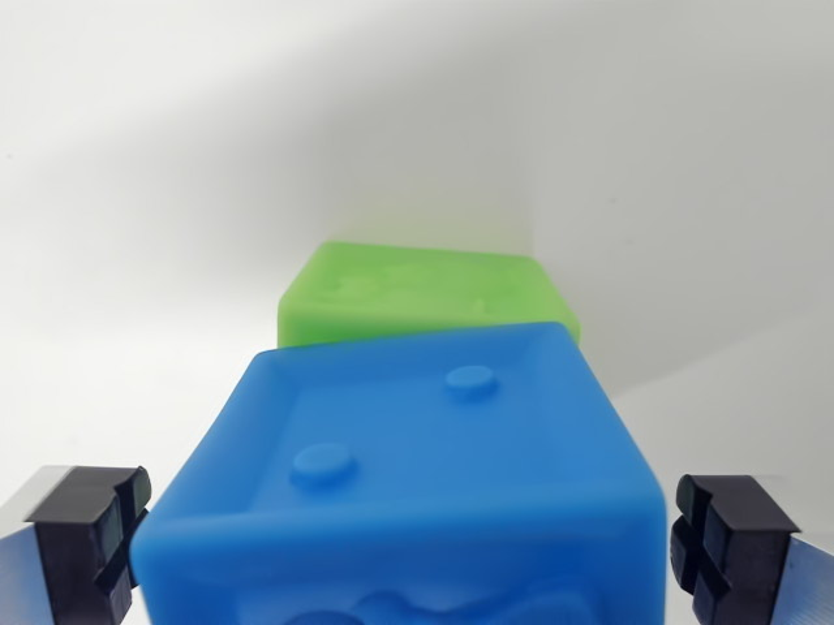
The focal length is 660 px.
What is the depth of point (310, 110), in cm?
15.2
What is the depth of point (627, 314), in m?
0.166
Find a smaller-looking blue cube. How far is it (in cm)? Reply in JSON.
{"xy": [445, 478], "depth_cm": 7.5}
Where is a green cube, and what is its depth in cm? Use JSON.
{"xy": [355, 292], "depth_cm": 12.2}
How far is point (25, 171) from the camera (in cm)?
15.7
